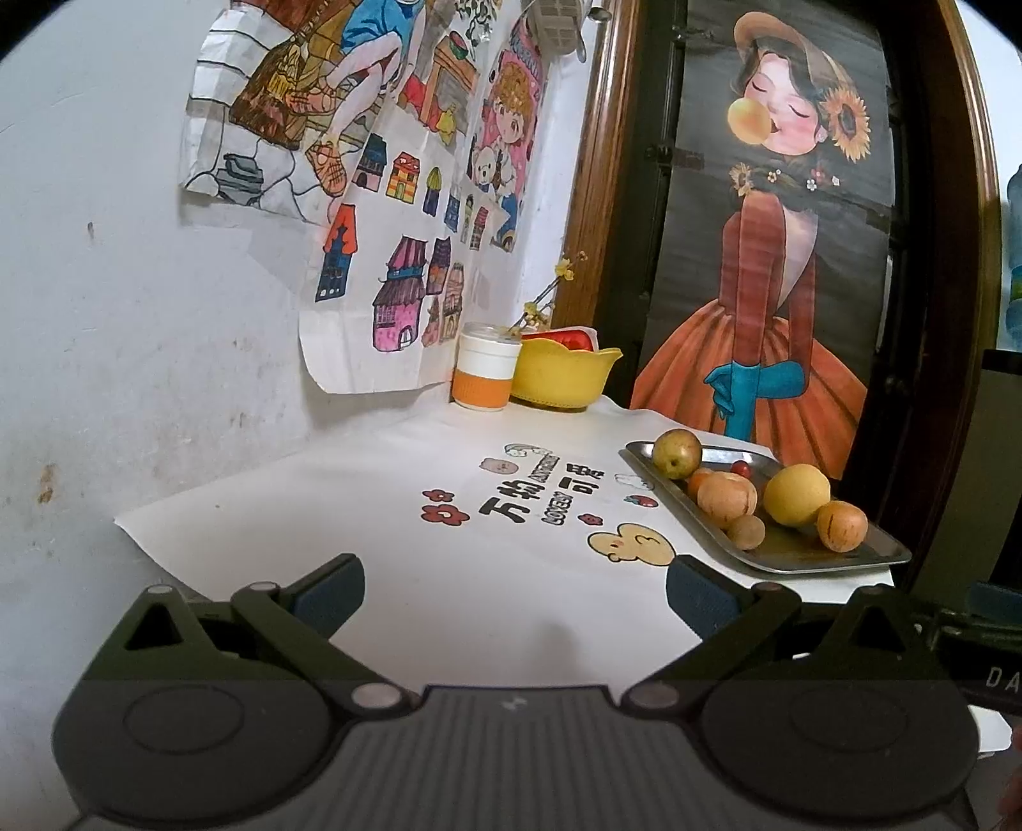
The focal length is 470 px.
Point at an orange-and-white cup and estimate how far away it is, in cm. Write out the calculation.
Pixel: (487, 350)
Edge pixels: (456, 363), (514, 372)
Size in the image = √((514 − 456)² + (372 − 363)²) = 59 px
True size ≈ 7.8 cm
Depth = focal length × true size ÷ size in the image = 470 × 7.8 ÷ 59 = 62.1 cm
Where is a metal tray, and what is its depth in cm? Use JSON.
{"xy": [789, 560], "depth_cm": 28.9}
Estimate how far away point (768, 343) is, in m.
0.97
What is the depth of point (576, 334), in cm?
68.5
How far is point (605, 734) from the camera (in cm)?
5.1
